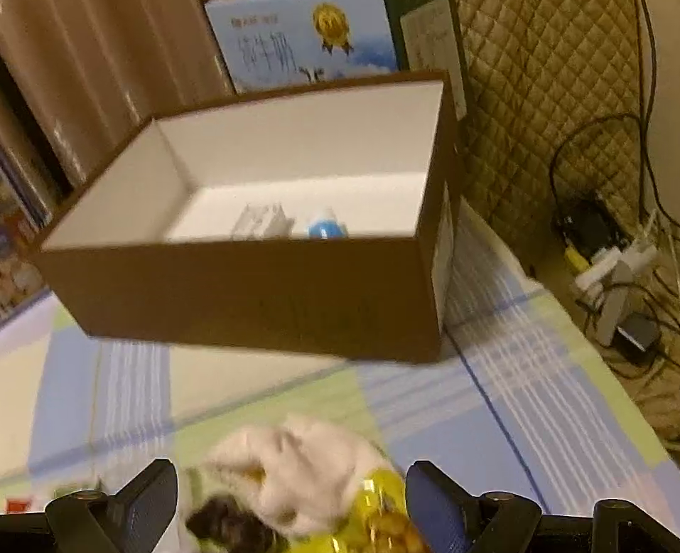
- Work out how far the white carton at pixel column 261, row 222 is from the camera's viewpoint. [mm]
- Close to 506 millimetres.
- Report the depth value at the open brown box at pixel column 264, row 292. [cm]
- Approximately 36.0 centimetres.
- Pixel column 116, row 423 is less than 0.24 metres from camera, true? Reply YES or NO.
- NO
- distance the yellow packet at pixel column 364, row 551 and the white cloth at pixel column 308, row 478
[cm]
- The distance is about 5.2 centimetres.
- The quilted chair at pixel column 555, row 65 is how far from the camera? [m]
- The quilted chair at pixel column 555, row 65 sits about 0.709 metres away.
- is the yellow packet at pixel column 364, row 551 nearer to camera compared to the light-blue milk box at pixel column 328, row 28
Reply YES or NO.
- YES
